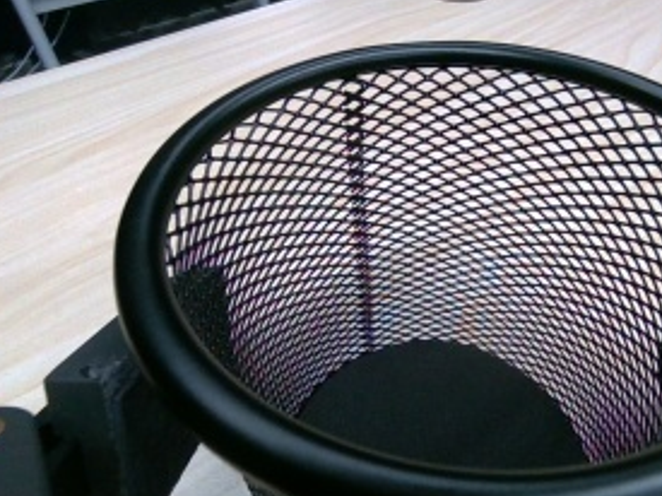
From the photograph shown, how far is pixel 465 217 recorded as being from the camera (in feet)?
0.433

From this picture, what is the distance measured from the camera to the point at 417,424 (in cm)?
13.4

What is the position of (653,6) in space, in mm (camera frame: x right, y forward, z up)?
(241, 365, 182)

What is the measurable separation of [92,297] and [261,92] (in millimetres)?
135

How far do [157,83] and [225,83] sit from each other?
4.2 centimetres

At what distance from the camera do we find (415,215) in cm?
13.3

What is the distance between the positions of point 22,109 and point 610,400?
33.1cm

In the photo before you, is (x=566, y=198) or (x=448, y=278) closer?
(x=566, y=198)

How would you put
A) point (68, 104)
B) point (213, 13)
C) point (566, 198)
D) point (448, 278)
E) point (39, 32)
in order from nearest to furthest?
1. point (566, 198)
2. point (448, 278)
3. point (68, 104)
4. point (39, 32)
5. point (213, 13)

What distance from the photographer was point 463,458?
0.123 meters

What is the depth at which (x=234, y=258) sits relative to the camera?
4.10 inches

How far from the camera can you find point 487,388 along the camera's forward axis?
143mm

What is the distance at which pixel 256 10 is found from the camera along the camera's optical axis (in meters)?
0.411

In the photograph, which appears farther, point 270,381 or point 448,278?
point 448,278

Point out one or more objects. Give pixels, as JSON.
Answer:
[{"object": "black mesh cup", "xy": [492, 294]}]

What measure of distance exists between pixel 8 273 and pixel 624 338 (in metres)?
0.216

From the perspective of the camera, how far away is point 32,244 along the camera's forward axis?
0.228 metres

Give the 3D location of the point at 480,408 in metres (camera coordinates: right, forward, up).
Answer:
(0.041, 0.137, -0.044)
